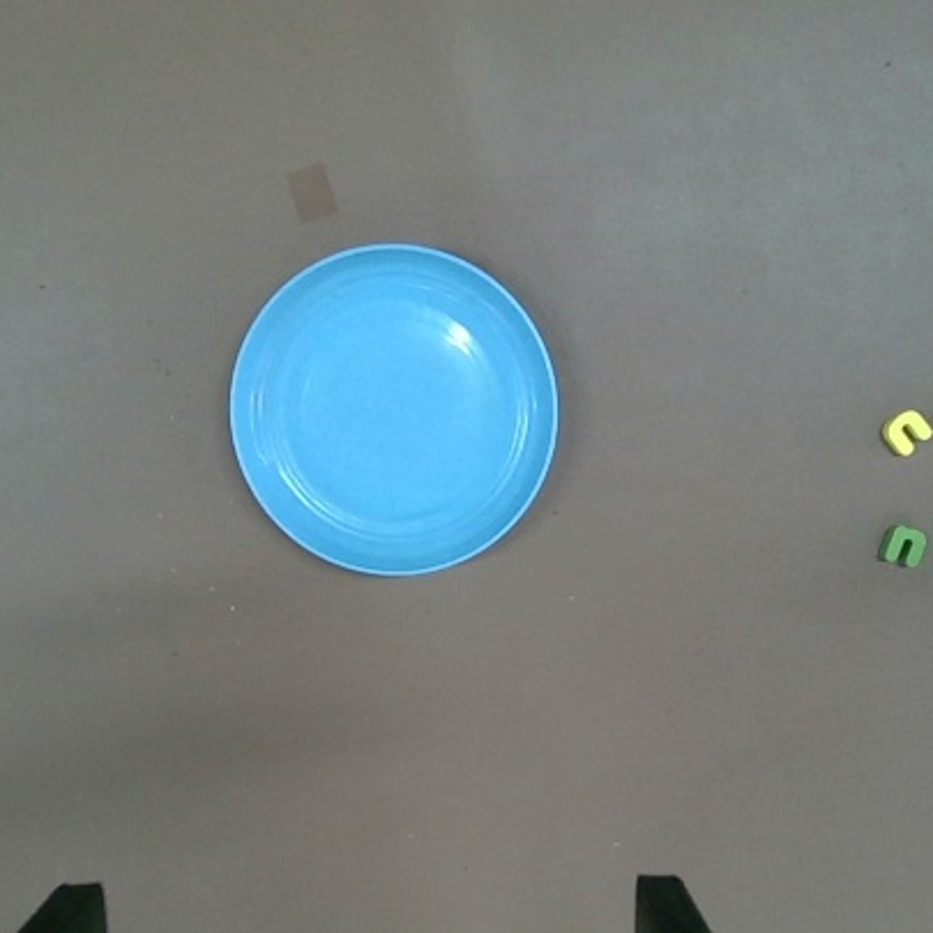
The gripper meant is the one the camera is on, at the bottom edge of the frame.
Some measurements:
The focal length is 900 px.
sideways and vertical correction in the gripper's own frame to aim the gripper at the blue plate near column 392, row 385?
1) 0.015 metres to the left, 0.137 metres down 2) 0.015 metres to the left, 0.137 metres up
2
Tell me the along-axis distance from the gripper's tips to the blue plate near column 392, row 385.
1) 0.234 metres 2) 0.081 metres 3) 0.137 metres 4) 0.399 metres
4
